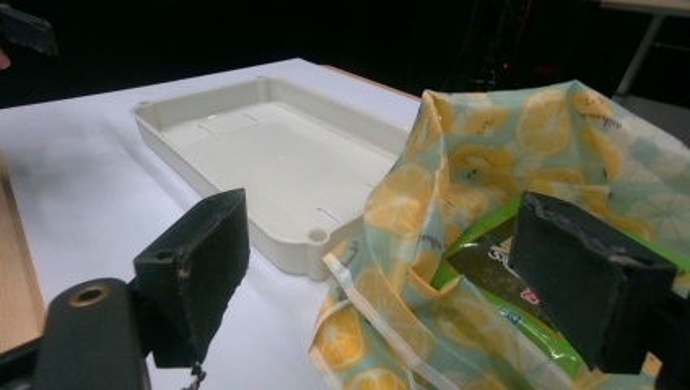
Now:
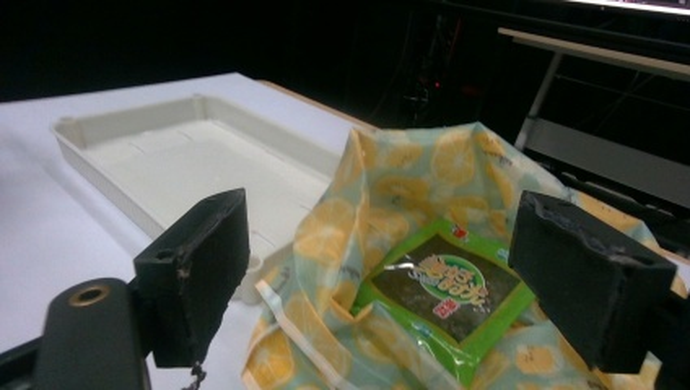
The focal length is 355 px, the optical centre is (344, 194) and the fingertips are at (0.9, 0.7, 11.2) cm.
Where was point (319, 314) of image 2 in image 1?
[395, 288]
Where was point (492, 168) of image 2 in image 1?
[592, 133]
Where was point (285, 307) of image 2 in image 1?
[356, 281]
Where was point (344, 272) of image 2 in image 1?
[424, 241]
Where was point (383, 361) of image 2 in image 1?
[469, 346]
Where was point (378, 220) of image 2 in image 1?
[453, 195]
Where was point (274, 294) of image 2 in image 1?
[343, 268]
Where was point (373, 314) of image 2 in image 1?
[458, 289]
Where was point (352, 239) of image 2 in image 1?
[431, 206]
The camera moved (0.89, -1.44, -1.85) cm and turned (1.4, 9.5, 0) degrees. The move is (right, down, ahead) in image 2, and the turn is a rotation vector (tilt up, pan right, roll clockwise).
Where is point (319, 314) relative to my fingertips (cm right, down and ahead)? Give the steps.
In image 1: (395, 288)
Lens distortion: small
With the camera's turn undone = (395, 288) rotated by (-1.4, -9.5, 0) degrees = (336, 296)
Disparity in y = 296 - 314 = -18 px
Pixels from centre = 296 - 194 = 102 px
Depth = (focal length × move down - pixels from centre × move ahead) / disparity = (355 × (-1.44) - 102 × (-1.85)) / (-18) = (-511.2 - (-188.7)) / (-18) = -322.5 / (-18) = 17.9 cm
Right of the camera = (x - centre x) × depth / focal length = (319 - 344) × 17.9 / 355 = -1.3 cm
Down from the camera = (y - centre y) × depth / focal length = (314 - 194) × 17.9 / 355 = 6.1 cm
From the fingertips = (right, down, depth) - fingertips = (-1.3, 6.1, 17.9) - (0.9, 0.7, 11.2) = (-2.2, 5.4, 6.7) cm
If I closed now, would that point be between the fingertips? no
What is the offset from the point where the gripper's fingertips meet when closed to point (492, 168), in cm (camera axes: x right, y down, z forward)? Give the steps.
In image 1: (592, 133)
Lens distortion: small
With the camera's turn undone = (592, 133) rotated by (-1.4, -9.5, 0) degrees = (512, 147)
Disparity in y = 147 - 168 = -21 px
Pixels from centre = 147 - 194 = -47 px
Depth = (focal length × move down - pixels from centre × move ahead) / disparity = (355 × (-1.44) - (-47) × (-1.85)) / (-21) = (-511.2 - 86.95) / (-21) = -598.15 / (-21) = 28.5 cm
Right of the camera = (x - centre x) × depth / focal length = (492 - 344) × 28.5 / 355 = 11.9 cm
Down from the camera = (y - centre y) × depth / focal length = (168 - 194) × 28.5 / 355 = -2.1 cm
From the fingertips = (right, down, depth) - fingertips = (11.9, -2.1, 28.5) - (0.9, 0.7, 11.2) = (11.0, -2.8, 17.3) cm
If I closed now, would that point be between the fingertips? no
